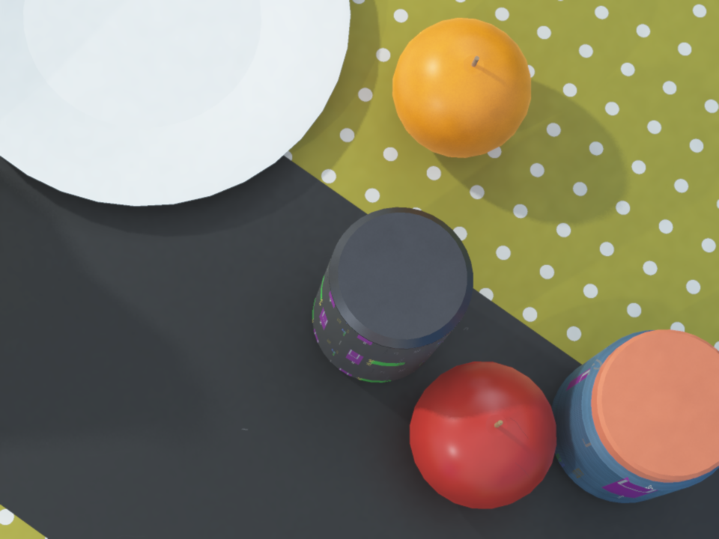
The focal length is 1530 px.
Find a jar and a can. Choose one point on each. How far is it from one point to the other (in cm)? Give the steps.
Jar: at (641, 417), depth ≈ 78.1 cm
Can: at (392, 293), depth ≈ 76.9 cm
Gap in the image plane ≈ 14.2 cm
Depth gap = 78.1 - 76.9 = 1.2 cm
Distance = √(gap in the image plane² + depth gap²) = √(14.2² + 1.2²) = 14.3 cm
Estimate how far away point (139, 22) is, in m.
0.901
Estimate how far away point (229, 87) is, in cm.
89.8
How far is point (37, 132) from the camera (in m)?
0.869
